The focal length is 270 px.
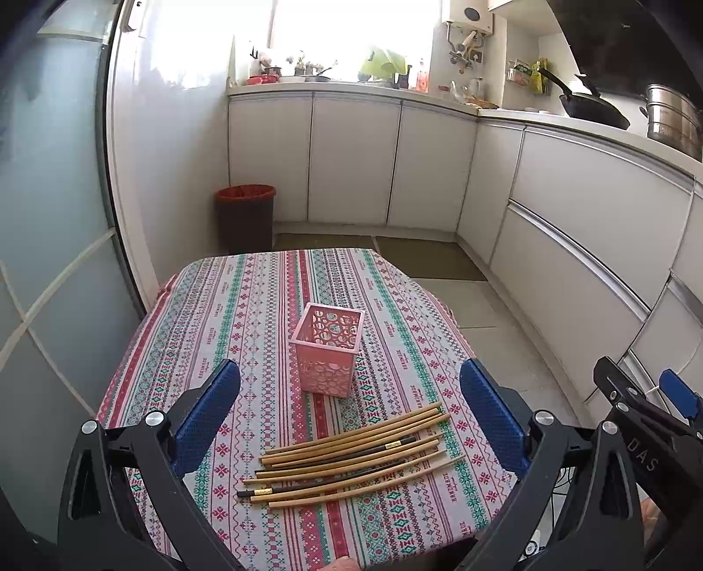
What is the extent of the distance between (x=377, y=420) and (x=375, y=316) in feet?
0.696

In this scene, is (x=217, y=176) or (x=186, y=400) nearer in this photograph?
(x=186, y=400)

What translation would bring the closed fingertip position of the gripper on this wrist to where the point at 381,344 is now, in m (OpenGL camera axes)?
(0.049, -0.059, -0.306)

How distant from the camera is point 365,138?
1.101m

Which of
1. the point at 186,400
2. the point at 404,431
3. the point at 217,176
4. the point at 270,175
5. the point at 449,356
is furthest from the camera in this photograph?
the point at 270,175

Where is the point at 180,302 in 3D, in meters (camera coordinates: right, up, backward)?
(-0.350, -0.032, -0.474)

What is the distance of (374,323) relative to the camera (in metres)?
0.479

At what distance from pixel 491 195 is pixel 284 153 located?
955mm

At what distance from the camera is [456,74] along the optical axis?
51.08 inches

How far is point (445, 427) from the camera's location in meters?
0.311

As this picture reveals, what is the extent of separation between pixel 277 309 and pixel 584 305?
793 mm

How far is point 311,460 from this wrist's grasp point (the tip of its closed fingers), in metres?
0.215

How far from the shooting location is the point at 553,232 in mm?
683

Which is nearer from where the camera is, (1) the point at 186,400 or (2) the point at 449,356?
(1) the point at 186,400

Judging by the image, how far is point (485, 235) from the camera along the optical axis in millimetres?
1110

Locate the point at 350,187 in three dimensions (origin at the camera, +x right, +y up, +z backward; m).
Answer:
(-0.006, 0.474, -1.238)

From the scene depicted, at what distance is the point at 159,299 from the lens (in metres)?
0.465

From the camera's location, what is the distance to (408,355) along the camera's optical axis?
0.419m

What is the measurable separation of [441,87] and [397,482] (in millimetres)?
1959

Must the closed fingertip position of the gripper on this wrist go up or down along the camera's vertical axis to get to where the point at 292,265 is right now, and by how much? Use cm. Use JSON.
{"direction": "up", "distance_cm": 8.3}

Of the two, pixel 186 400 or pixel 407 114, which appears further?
pixel 407 114

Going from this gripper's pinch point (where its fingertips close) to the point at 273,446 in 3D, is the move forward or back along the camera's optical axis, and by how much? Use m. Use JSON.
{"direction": "forward", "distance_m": 0.144}

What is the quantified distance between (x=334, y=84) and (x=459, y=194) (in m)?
0.825

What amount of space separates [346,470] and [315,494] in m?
0.047

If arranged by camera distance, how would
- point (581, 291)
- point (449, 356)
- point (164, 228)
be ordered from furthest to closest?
point (164, 228) > point (581, 291) > point (449, 356)

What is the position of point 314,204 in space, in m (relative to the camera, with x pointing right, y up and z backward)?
(-0.180, 0.406, -1.277)

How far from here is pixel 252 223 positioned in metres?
1.032
